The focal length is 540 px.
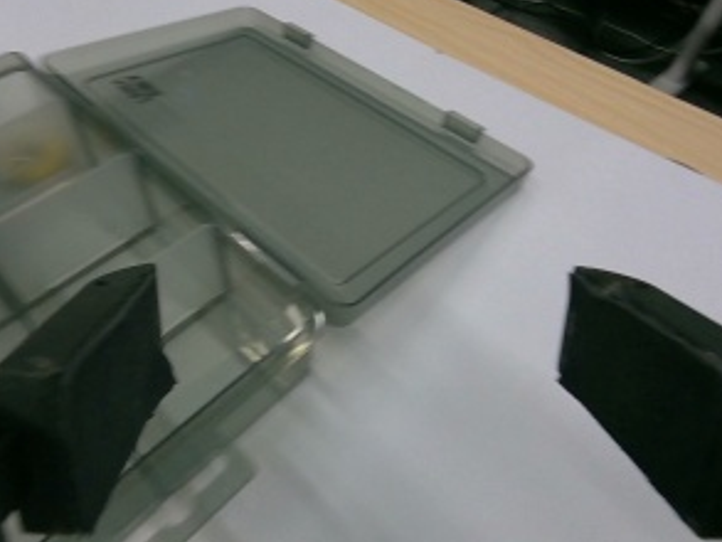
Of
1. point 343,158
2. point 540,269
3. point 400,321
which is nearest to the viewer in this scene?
point 400,321

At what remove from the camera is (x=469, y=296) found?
0.219 metres

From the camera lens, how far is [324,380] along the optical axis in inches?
7.53

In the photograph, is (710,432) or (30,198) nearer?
(710,432)

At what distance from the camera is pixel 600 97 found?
350 mm

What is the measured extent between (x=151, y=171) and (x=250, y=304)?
0.202 ft

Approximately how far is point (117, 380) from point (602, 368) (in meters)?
0.074

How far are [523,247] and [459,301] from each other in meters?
0.042

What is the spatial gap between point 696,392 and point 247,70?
11.12 inches

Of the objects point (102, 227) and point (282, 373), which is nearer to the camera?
point (282, 373)

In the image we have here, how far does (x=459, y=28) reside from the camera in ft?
1.275

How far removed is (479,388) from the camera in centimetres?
19.5

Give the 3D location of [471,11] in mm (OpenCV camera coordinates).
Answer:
(82, -194, 403)

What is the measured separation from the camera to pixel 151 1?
0.340m

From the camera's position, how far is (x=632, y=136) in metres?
0.330

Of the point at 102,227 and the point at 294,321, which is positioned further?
the point at 102,227

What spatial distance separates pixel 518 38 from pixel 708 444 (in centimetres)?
37.3

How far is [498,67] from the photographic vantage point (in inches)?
14.29

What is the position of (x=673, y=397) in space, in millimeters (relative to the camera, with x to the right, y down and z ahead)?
(41, 17, 74)

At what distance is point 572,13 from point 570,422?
1.742 m

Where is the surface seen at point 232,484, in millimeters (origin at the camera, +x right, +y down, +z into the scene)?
(-33, 54, 134)

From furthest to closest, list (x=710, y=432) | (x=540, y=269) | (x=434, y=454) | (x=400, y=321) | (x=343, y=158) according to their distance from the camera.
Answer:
(x=343, y=158), (x=540, y=269), (x=400, y=321), (x=434, y=454), (x=710, y=432)

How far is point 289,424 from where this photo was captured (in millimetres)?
180
